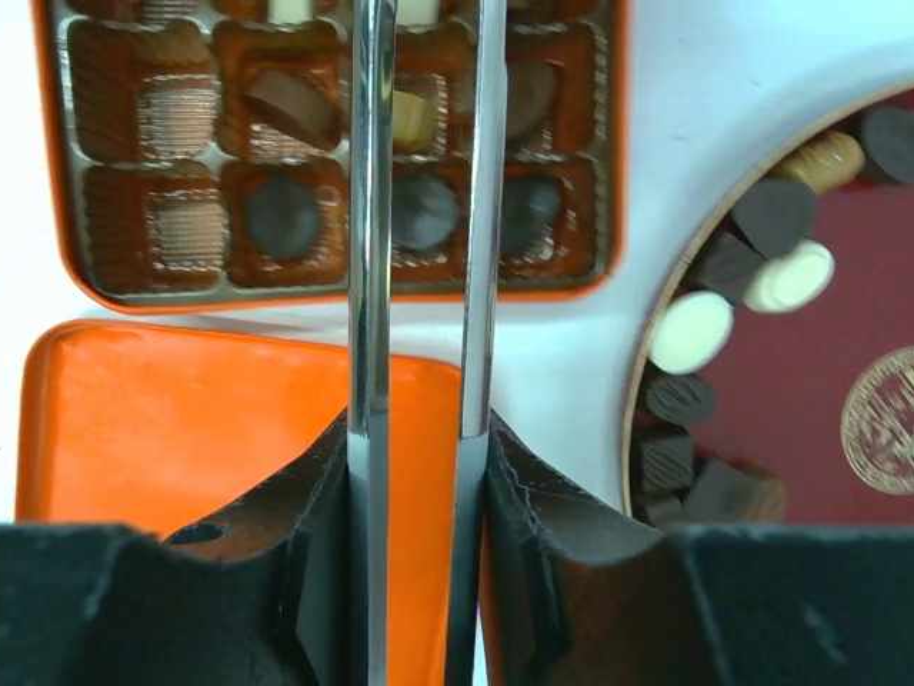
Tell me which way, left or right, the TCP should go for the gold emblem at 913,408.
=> right
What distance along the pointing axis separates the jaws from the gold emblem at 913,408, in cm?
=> 7.5
